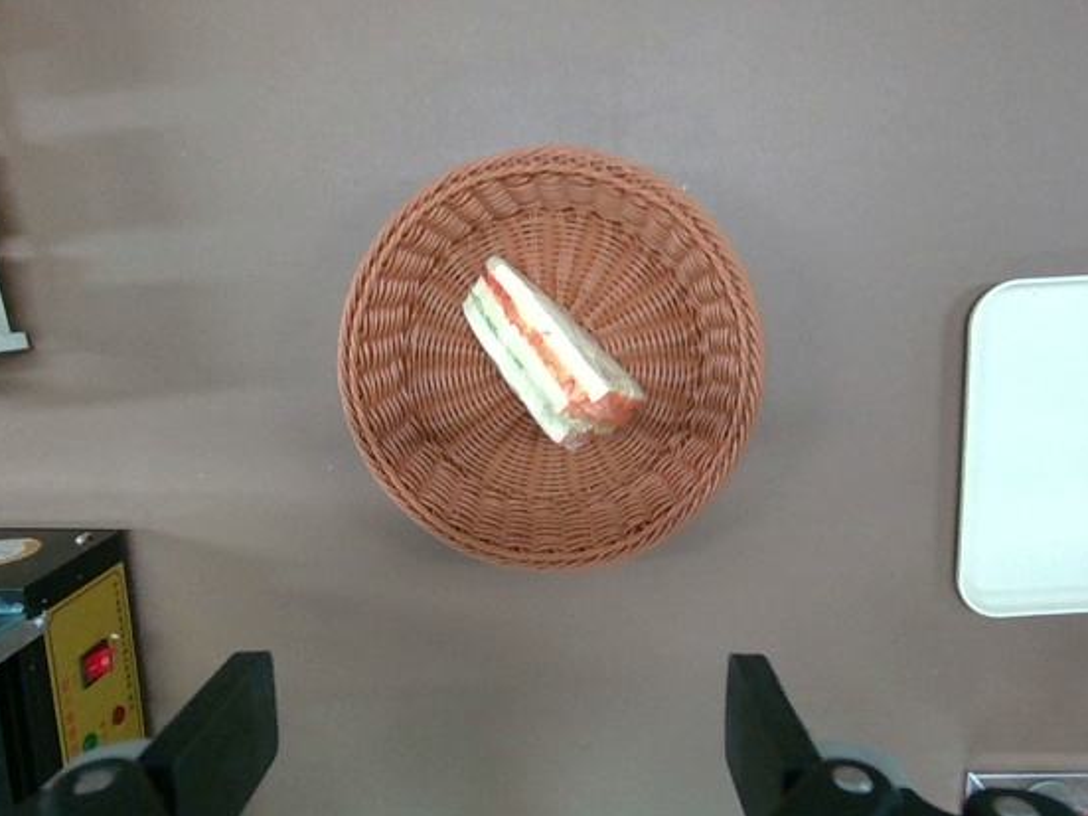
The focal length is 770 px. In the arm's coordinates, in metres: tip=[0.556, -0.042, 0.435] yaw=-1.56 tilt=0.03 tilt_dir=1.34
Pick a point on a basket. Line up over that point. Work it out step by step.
Basket: pixel (605, 236)
Going straight down, the gripper lands at: (555, 426)
Offset right in the picture ≈ 0.033 m
Offset up in the picture ≈ 0.120 m
Picture right, in the arm's axes = (cos(yaw), sin(yaw)) = (cos(-1.56), sin(-1.56)) = (0.011, -1.000)
Picture up, in the arm's axes = (-sin(yaw), cos(yaw)) = (1.000, 0.011)
Move = offset right × picture right + offset up × picture up = 0.033 × (0.011, -1.000) + 0.120 × (1.000, 0.011) = (0.120, -0.032) m
New position = tip + move = (0.556, -0.042) + (0.120, -0.032) = (0.676, -0.074) m
Length of the move = √(0.120² + (-0.032)²) = 0.124 m
Lined up before moving (within 0.02 m)? 0.124 ≥ 0.02, so no
